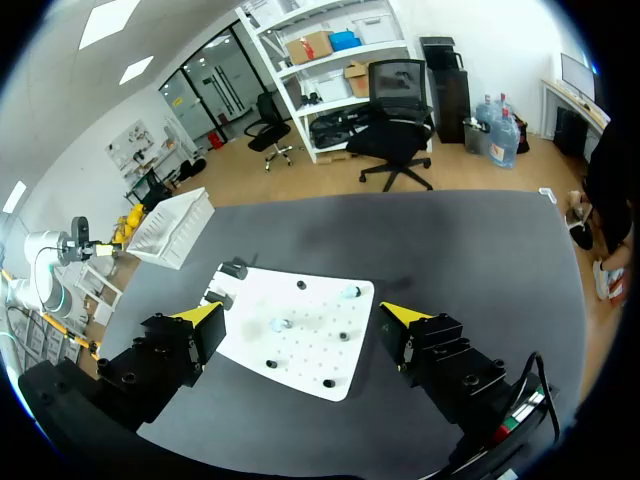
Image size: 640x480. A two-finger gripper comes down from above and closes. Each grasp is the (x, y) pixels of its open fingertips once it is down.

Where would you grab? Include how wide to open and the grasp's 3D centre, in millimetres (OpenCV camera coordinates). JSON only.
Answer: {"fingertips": [[229, 283], [241, 261]], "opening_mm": 47, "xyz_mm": [-131, 72, 364]}

